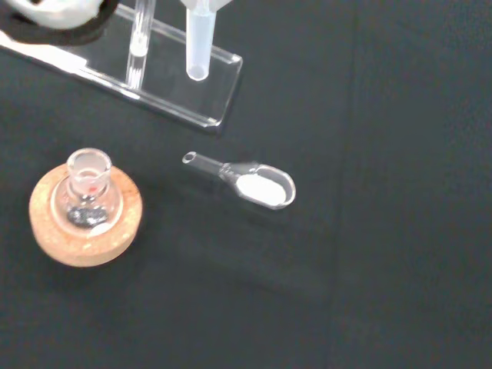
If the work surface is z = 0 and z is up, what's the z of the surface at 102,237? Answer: About 2.9 cm.
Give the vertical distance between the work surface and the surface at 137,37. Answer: About 2.8 cm.
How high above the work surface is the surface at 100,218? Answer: About 3.7 cm.
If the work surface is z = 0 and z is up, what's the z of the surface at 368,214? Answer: About 0.0 cm.
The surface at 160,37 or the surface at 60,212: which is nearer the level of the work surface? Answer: The surface at 160,37.
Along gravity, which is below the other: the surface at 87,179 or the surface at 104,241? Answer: The surface at 104,241.
